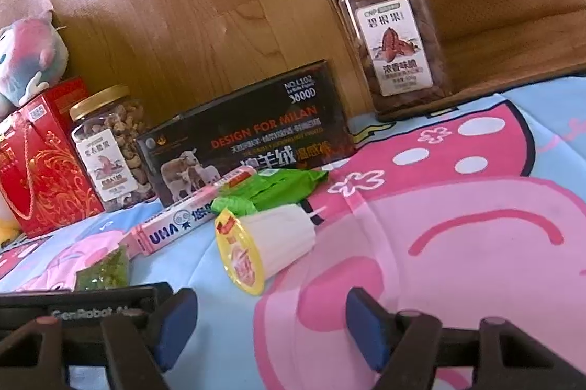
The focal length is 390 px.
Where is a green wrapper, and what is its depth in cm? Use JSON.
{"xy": [269, 190], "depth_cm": 28.2}
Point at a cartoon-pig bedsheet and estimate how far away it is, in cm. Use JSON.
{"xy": [545, 206], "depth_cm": 16.1}
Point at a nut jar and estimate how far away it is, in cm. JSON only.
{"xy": [383, 3], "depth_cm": 34.5}
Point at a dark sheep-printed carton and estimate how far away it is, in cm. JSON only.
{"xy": [281, 121], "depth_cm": 33.2}
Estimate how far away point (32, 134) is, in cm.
48.3
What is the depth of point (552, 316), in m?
0.112
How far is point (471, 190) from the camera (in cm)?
20.4
